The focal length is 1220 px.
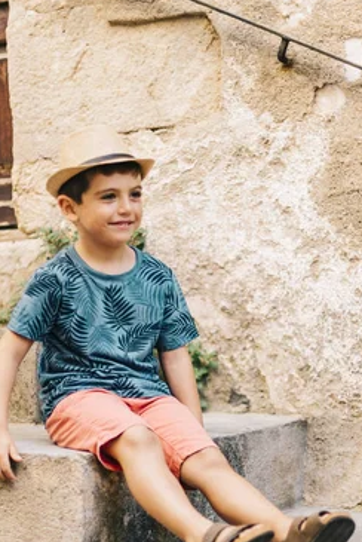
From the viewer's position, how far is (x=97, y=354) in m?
3.11

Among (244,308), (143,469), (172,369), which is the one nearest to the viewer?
(143,469)

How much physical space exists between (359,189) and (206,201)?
512mm

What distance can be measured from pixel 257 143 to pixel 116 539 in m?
1.46

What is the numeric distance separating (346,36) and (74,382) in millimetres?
1424

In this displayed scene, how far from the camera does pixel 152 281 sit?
3250mm

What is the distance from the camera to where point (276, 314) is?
3.81m

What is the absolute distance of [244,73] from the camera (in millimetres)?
3874

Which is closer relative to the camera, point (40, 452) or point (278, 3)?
point (40, 452)

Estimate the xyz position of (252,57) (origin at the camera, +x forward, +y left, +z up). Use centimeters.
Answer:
(386, -23, 67)

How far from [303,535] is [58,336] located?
3.00 ft

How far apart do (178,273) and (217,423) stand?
1.97 ft

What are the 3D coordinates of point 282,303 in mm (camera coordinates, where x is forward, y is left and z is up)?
(3798, -316, -102)

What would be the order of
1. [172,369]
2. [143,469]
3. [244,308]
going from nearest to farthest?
[143,469], [172,369], [244,308]

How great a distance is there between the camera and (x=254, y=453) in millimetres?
3457

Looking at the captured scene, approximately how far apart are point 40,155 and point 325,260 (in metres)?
1.12

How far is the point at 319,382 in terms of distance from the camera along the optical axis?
12.3 feet

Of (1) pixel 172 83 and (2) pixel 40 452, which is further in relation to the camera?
(1) pixel 172 83

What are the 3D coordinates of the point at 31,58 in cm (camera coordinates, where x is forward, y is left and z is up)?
(425, 52, 74)

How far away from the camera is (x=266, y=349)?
3824 millimetres

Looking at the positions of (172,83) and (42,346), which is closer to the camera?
(42,346)

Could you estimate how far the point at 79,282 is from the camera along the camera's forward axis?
3.13m

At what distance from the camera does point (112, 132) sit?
3197 millimetres
